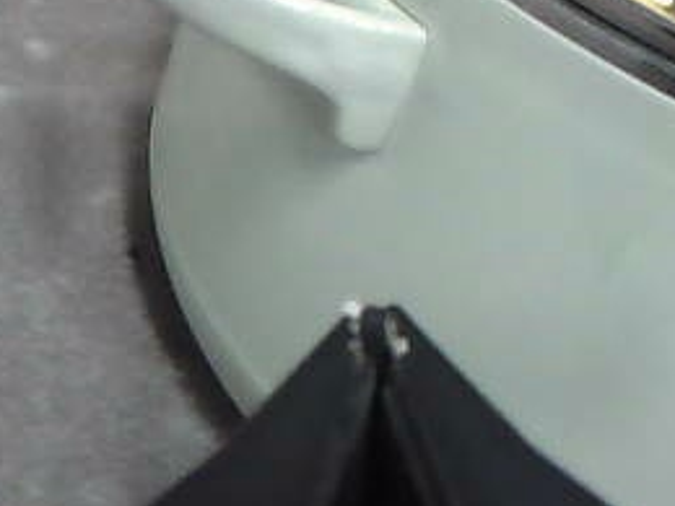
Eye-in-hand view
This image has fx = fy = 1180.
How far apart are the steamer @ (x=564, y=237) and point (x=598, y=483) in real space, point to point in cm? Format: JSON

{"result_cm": 4.4}

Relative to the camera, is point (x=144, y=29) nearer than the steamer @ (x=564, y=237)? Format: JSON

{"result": false}

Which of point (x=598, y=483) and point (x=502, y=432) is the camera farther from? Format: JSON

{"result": "point (x=598, y=483)"}

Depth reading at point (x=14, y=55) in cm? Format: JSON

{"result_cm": 34.6}

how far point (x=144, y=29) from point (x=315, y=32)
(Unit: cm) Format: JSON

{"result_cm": 20.9}

